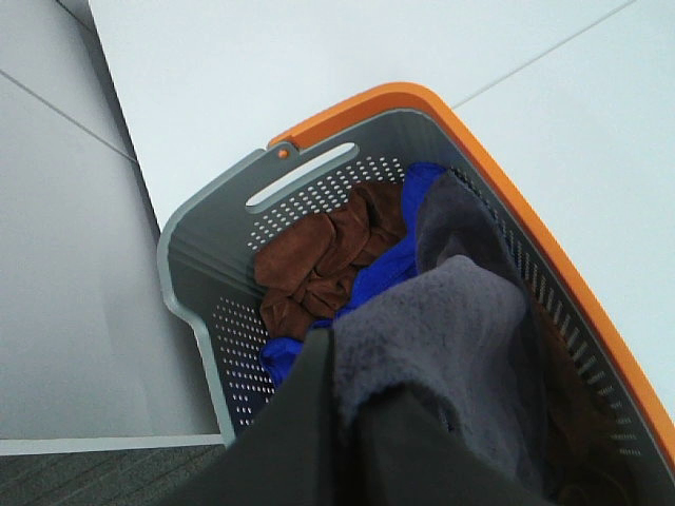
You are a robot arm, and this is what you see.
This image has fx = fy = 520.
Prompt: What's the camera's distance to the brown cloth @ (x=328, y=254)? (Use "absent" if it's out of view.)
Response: 52.2cm

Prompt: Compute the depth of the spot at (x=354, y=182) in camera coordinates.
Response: 50.6cm

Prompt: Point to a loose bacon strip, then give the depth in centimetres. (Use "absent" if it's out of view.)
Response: absent

